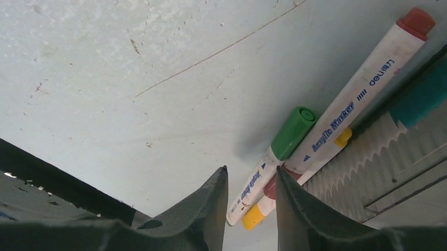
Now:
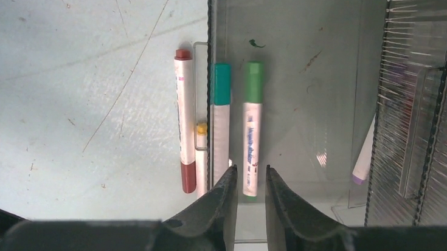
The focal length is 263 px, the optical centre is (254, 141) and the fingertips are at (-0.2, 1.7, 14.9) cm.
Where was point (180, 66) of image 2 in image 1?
[394, 41]
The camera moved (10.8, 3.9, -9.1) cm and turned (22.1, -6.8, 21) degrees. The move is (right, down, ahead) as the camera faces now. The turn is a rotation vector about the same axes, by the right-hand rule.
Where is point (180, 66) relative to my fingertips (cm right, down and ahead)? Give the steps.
Same point in image 1: (394, 41)
Lens distortion: small
With the camera's turn undone = (394, 41) rotated by (-22.1, 6.8, -21) degrees = (393, 96)
Parallax in x = 393 - 180 = 213 px
Pixels from centre = 393 - 254 = 139 px
Depth = (focal length · move right - pixels from centre · move ahead) / parallax = (263 · 10.8 - 139 · (-9.1)) / 213 = (2840.4 - (-1264.9)) / 213 = 4105.3 / 213 = 19.3 cm
Right of the camera = (x - centre x) · depth / focal length = (180 - 254) · 19.3 / 263 = -5.4 cm
Down from the camera = (y - centre y) · depth / focal length = (66 - 141) · 19.3 / 263 = -5.5 cm
From the fingertips = (right, down, depth) - fingertips = (-5.4, -5.5, 19.3) - (-0.2, 1.7, 14.9) = (-5.2, -7.2, 4.4) cm
Is that point where the fingertips would close? no
